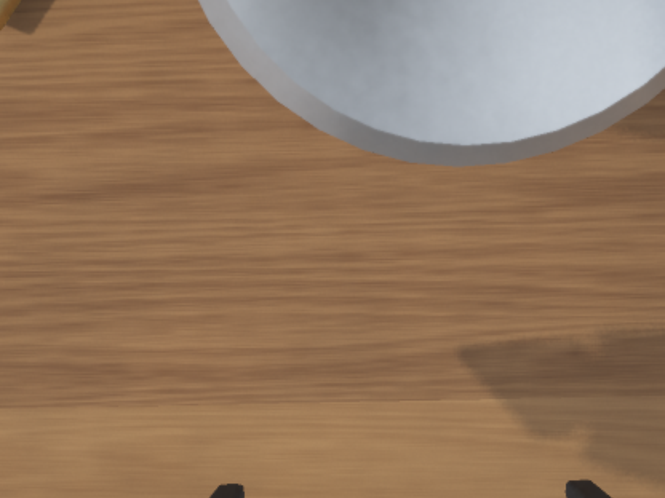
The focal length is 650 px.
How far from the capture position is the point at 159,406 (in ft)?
0.763

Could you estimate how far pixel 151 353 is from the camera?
8.81 inches

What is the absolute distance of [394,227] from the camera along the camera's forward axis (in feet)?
0.668

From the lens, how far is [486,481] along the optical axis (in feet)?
0.798

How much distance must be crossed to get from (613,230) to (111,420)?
0.594ft

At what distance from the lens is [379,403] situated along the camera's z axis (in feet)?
0.756

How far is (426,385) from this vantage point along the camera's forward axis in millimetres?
227

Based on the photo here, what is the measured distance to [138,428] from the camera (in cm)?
23.7

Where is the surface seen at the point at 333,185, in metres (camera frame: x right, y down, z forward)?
(0.000, -0.020, 0.198)

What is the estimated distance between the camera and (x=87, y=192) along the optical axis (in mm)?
201

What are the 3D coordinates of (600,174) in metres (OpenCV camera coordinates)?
(0.082, -0.023, 0.195)

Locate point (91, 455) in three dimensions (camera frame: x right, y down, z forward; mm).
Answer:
(-86, 74, 242)

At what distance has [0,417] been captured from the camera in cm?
23.6
